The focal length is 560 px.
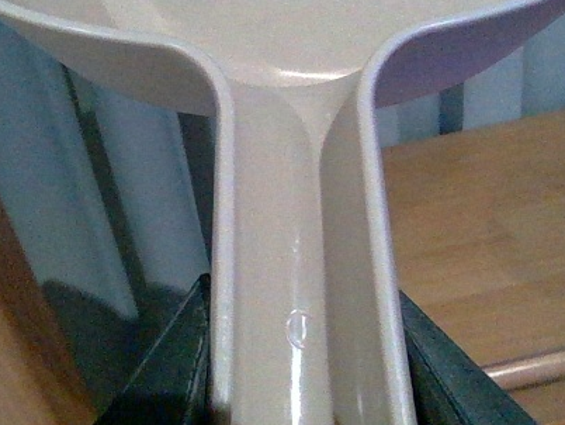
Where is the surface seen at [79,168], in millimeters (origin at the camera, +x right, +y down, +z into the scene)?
(-286, -62, 768)

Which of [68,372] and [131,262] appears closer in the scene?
[68,372]

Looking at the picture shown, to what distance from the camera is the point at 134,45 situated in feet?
0.324

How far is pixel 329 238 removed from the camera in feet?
0.330

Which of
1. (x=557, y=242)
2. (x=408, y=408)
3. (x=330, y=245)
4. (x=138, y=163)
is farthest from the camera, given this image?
(x=138, y=163)

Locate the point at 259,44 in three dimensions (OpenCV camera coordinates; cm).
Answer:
(-0.7, -5.4, 17.7)

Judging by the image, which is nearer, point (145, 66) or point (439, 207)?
point (145, 66)

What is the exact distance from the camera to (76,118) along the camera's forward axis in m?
0.727

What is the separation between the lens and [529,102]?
2.637ft

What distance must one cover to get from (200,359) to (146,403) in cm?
1.0

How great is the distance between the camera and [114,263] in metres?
0.851

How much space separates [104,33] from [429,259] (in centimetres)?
52.6

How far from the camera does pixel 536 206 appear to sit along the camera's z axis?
25.05 inches

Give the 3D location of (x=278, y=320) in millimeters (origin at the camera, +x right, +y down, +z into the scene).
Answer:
(-1, 17, 93)

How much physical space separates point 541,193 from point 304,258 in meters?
0.628

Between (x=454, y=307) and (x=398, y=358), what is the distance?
0.469 metres

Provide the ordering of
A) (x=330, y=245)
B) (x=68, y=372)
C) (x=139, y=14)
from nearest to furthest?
(x=330, y=245) < (x=139, y=14) < (x=68, y=372)

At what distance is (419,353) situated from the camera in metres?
0.081

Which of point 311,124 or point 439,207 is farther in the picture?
point 439,207

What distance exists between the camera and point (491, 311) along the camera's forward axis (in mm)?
510

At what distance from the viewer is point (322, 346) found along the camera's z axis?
9.4 cm

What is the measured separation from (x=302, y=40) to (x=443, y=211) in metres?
0.515

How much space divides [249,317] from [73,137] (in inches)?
28.48
